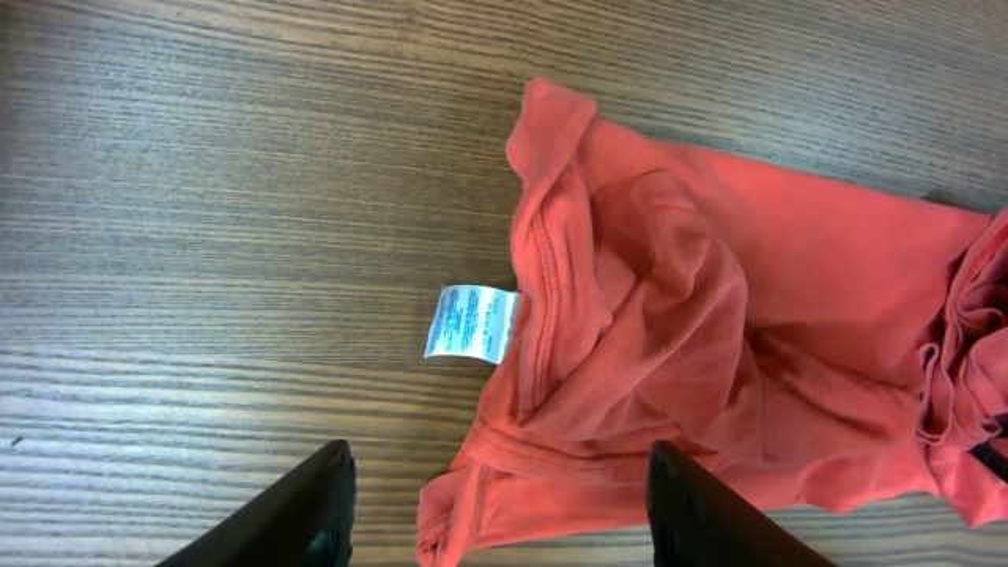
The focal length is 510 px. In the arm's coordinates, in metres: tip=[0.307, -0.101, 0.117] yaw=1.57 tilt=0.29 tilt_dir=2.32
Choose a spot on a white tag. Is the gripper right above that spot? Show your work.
White tag: at (478, 309)
Spot straight below the gripper: (437, 287)
Gap right in the image ≈ 0.017 m
Gap up in the image ≈ -0.009 m
Image right, in the arm's axes = (cos(yaw), sin(yaw)) = (cos(1.57), sin(1.57)) = (0.001, 1.000)
Image up, in the arm's axes = (-sin(yaw), cos(yaw)) = (-1.000, 0.001)
Move = gap right × image right + gap up × image up = 0.017 × (0.001, 1.000) + (-0.009) × (-1.000, 0.001) = (0.009, 0.017) m
Target = tip + move = (0.307, -0.101) + (0.009, 0.017) = (0.316, -0.084) m
Distance to move = √(0.009² + 0.017²) = 0.019 m
Lined up (within 0.02 m)? 0.019 < 0.02, so yes
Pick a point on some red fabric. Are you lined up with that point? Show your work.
Red fabric: at (761, 317)
Spot straight below the gripper: (437, 287)
Gap right in the image ≈ 0.155 m
Gap up in the image ≈ -0.019 m
Image right, in the arm's axes = (cos(yaw), sin(yaw)) = (cos(1.57), sin(1.57)) = (0.001, 1.000)
Image up, in the arm's axes = (-sin(yaw), cos(yaw)) = (-1.000, 0.001)
Move = gap right × image right + gap up × image up = 0.155 × (0.001, 1.000) + (-0.019) × (-1.000, 0.001) = (0.019, 0.155) m
Target = tip + move = (0.307, -0.101) + (0.019, 0.155) = (0.326, 0.054) m
Distance to move = √(0.019² + 0.155²) = 0.156 m
Lined up (within 0.02 m)? 0.156 ≥ 0.02, so no
